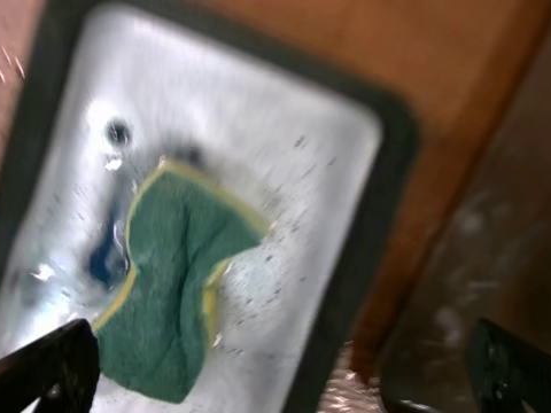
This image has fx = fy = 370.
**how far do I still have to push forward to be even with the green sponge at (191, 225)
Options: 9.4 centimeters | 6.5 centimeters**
9.4 centimeters

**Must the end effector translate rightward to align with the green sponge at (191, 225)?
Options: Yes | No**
No

